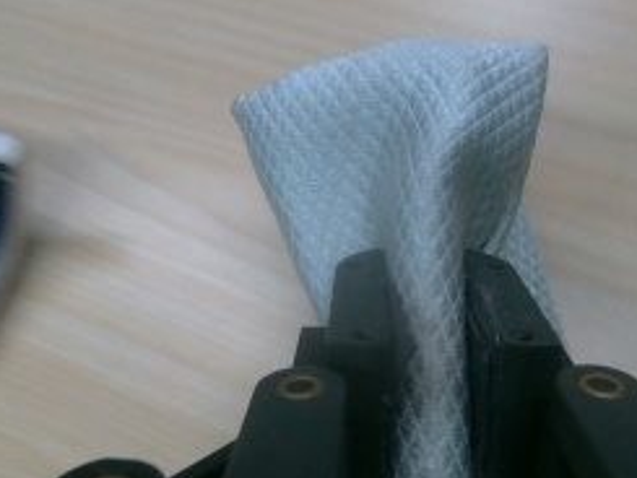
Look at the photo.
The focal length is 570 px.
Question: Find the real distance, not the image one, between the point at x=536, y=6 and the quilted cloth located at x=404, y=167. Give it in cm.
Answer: 12.2 centimetres

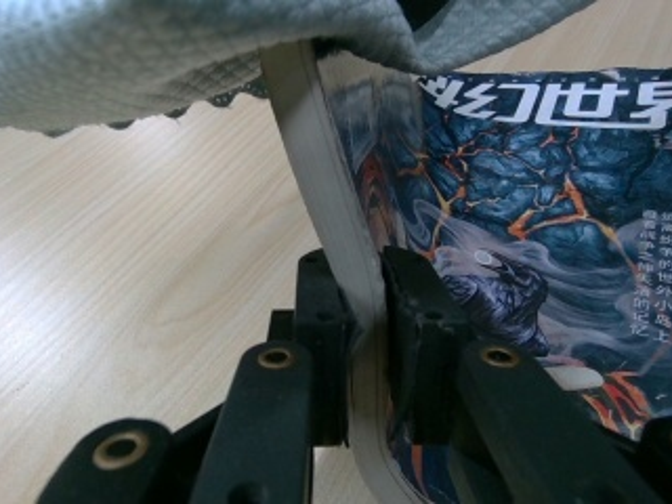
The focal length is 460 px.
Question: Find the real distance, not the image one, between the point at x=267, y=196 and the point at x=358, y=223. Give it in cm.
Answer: 17.9 centimetres

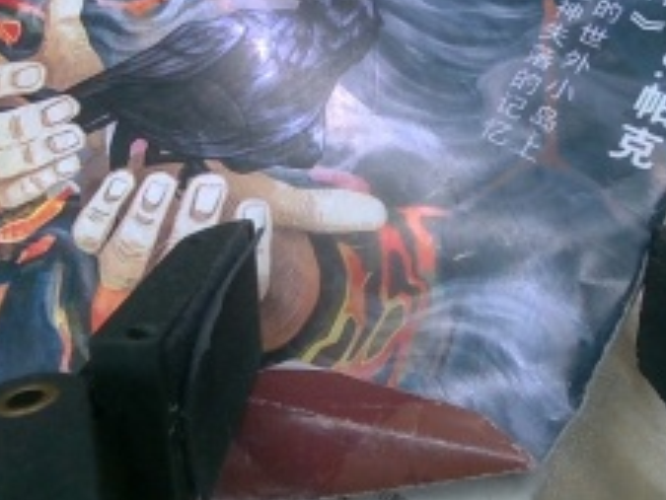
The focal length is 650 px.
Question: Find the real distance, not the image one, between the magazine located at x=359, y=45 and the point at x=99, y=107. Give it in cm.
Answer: 4.5 centimetres

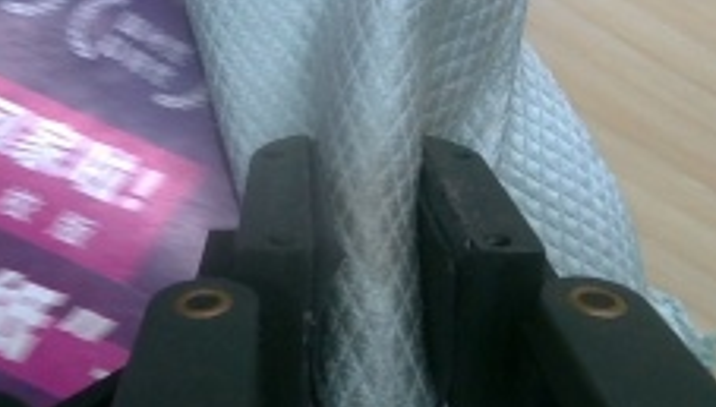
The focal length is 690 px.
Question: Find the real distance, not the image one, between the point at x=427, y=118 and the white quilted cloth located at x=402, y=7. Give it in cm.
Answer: 1.5 centimetres

